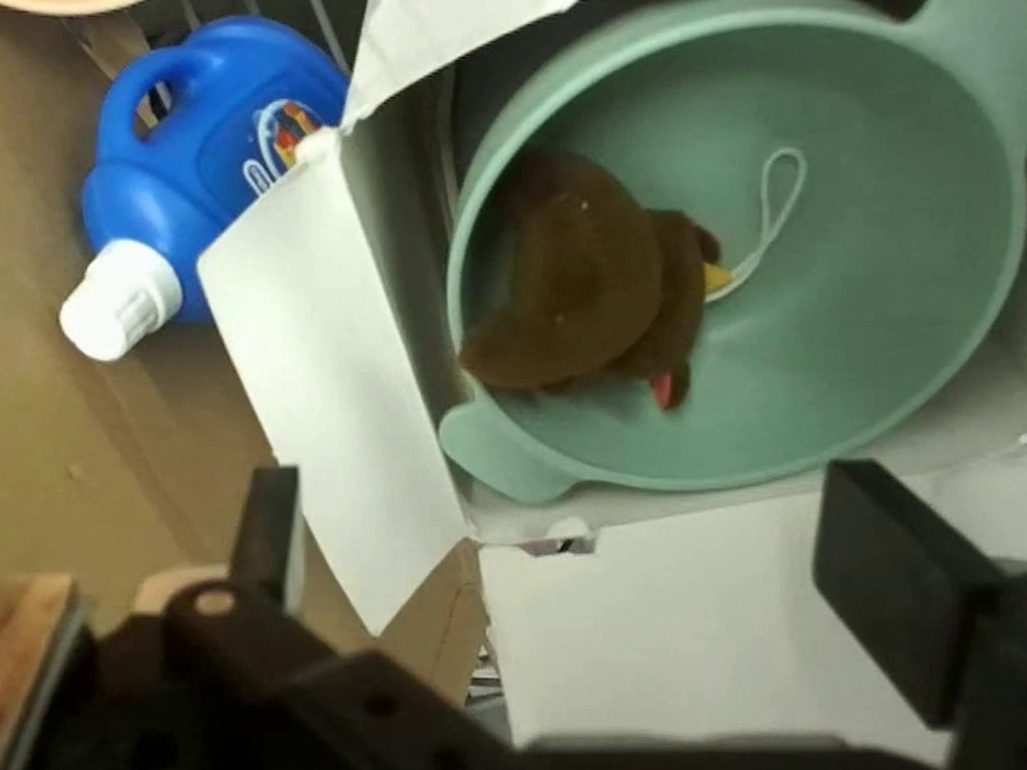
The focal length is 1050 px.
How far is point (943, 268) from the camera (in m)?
0.227
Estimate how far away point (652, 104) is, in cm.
24.2
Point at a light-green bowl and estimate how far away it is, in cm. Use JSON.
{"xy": [856, 317], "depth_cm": 24.6}
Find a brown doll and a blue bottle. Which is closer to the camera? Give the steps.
Brown doll: at (576, 271), depth ≈ 23.9 cm
Blue bottle: at (204, 157), depth ≈ 28.2 cm
Compare the depths: 23.9 < 28.2
Closer to the camera: brown doll
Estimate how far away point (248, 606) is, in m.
0.117
